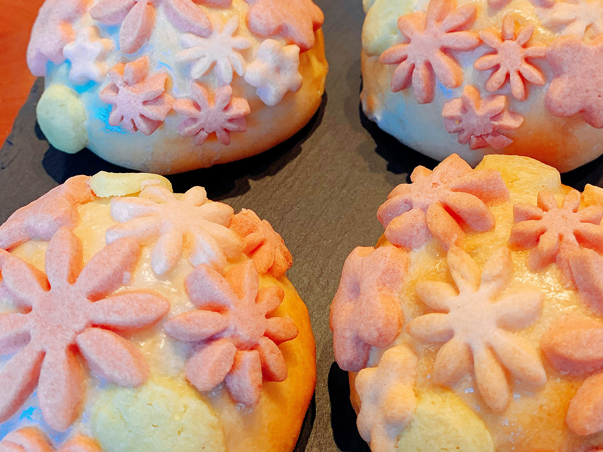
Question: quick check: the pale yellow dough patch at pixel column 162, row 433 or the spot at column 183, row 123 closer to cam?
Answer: Should be the pale yellow dough patch at pixel column 162, row 433.

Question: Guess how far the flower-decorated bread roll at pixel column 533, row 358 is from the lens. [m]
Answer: Maybe 0.220 m.

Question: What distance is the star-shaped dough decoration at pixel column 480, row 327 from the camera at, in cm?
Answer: 22.3 cm or so.

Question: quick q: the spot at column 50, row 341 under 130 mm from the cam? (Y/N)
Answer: N

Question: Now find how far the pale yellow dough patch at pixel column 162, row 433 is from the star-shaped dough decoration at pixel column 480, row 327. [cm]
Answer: Estimated: 7.6 cm.

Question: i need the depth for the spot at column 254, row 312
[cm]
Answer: About 23.7 cm.

